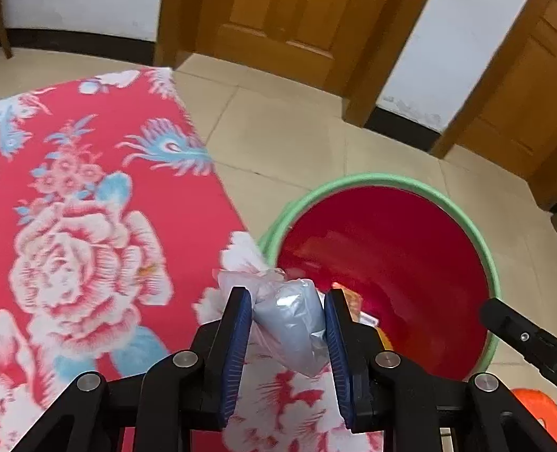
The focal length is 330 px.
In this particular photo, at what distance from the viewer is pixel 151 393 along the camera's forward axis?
6.2cm

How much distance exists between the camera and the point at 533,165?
1510 millimetres

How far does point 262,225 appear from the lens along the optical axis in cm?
95.2

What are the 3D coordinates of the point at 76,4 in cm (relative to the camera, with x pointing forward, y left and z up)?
(103.6, 95.8, 101.4)

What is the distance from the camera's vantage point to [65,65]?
1178 millimetres

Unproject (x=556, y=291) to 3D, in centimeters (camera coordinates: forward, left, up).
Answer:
(113.4, -134.1, -33.9)

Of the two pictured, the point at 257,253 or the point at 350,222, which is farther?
the point at 350,222

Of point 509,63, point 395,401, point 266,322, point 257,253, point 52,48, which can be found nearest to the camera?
point 395,401

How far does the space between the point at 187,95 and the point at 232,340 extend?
4.305ft

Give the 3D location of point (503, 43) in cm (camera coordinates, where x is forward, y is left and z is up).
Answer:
(91.2, -88.9, 72.0)

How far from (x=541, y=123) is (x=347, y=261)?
169.5 cm

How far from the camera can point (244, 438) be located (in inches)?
6.08

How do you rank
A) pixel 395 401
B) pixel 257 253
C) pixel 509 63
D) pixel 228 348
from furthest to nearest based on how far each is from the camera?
1. pixel 509 63
2. pixel 257 253
3. pixel 228 348
4. pixel 395 401

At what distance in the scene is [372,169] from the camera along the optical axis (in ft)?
4.033

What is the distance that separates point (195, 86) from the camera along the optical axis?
1.262 meters

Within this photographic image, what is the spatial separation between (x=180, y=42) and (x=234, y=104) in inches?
16.21

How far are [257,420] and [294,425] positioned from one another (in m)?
0.022

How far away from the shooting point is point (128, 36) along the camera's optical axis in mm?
1186

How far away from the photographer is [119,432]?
6.2 cm

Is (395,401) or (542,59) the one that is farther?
(542,59)

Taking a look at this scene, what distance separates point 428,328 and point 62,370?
414mm

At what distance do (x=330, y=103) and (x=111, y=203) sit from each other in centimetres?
138.1

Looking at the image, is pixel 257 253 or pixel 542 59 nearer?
pixel 257 253
